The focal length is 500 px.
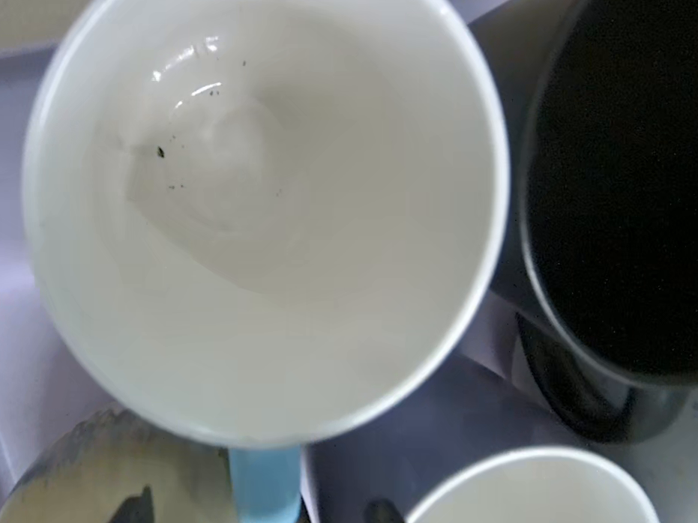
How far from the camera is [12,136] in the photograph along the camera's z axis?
15.2 cm

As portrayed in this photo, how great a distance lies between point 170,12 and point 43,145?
3.3cm

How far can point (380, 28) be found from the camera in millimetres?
91

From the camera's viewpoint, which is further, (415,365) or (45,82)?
(415,365)

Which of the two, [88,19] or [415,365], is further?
[415,365]

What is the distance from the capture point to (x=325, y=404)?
0.10 meters

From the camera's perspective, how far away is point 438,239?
0.339ft

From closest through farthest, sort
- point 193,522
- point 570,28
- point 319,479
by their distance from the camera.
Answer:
point 570,28 → point 193,522 → point 319,479

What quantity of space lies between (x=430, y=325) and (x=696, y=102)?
0.10 m

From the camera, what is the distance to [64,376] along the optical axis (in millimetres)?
176

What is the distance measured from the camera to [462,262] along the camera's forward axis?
9.9 cm

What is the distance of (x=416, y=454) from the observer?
0.471 feet

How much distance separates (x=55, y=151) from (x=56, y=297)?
22 millimetres

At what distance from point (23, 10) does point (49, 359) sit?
0.379ft

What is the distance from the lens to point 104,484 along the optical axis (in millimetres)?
123

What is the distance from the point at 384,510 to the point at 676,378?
0.07 metres

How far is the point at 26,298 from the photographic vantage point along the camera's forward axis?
0.17 metres

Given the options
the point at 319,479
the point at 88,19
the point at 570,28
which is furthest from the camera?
the point at 319,479

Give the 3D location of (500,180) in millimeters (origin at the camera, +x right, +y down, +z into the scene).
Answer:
(25, -13, 93)

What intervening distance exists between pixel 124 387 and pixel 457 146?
0.07 m

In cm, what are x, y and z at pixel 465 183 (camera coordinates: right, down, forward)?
(2.0, -1.4, 9.8)

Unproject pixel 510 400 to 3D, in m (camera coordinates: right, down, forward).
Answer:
(0.046, 0.038, 0.163)
